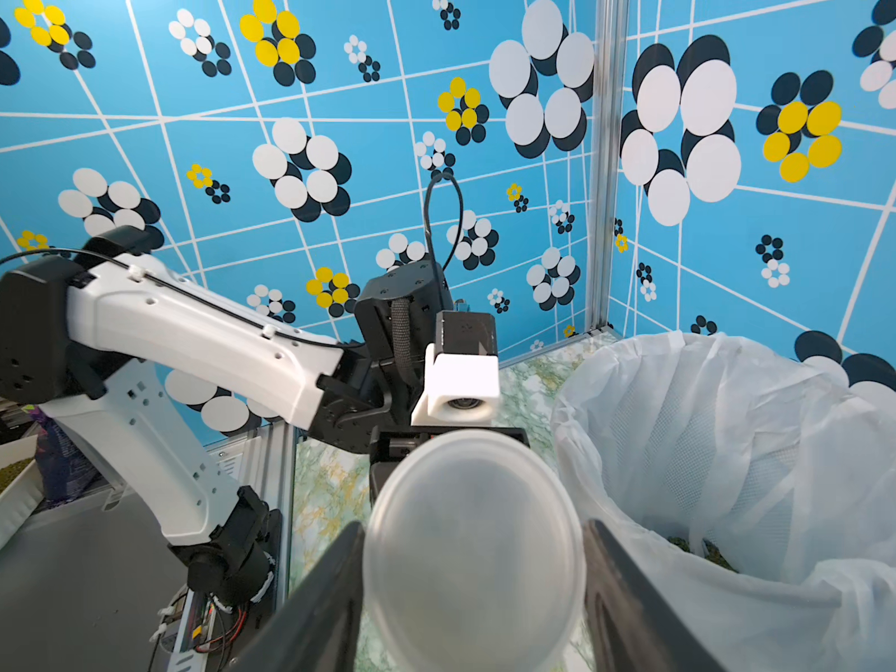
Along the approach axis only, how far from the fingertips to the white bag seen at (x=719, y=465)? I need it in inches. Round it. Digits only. 9
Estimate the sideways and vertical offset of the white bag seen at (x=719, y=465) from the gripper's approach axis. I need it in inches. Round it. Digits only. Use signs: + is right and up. [11, -8]
